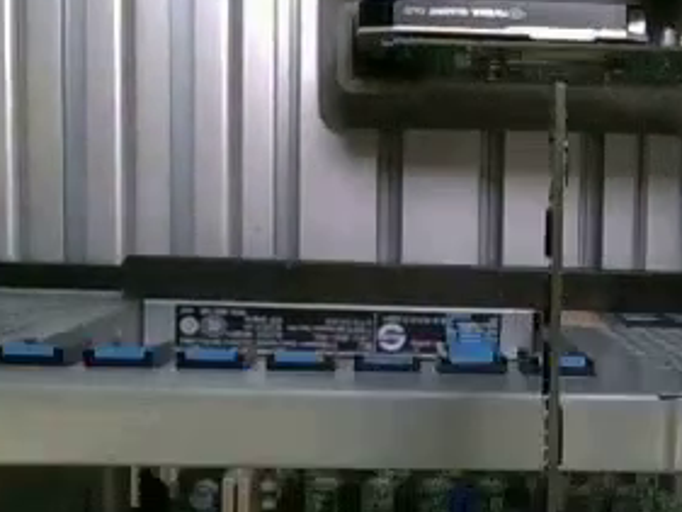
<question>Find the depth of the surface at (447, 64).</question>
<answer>12.2 inches</answer>
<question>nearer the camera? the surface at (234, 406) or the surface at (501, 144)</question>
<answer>The surface at (234, 406)</answer>
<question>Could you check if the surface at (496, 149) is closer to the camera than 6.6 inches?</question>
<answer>No</answer>
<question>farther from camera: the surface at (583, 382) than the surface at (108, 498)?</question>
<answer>No</answer>
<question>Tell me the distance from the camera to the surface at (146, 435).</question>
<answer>8.1 inches</answer>
